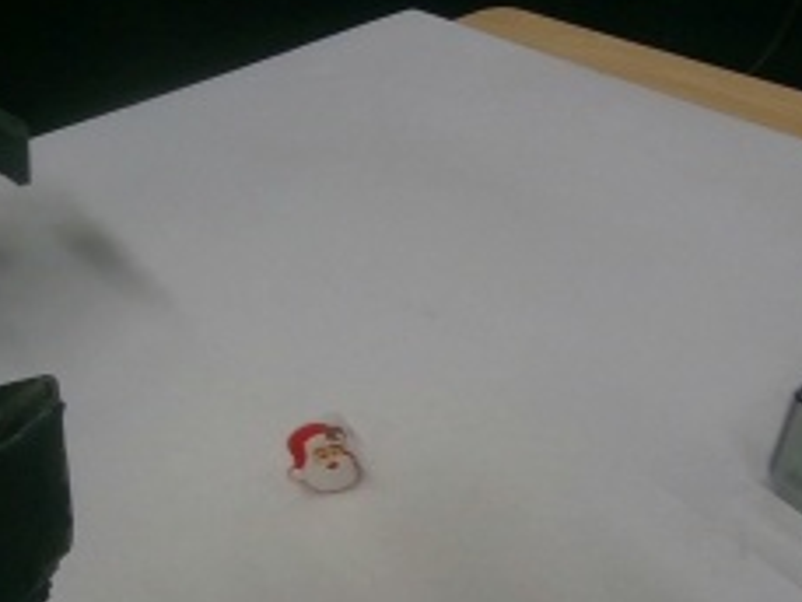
Width-wise, the Santa charm comes in at 21 millimetres.
By my estimate, the Santa charm is 254 millimetres from the camera.
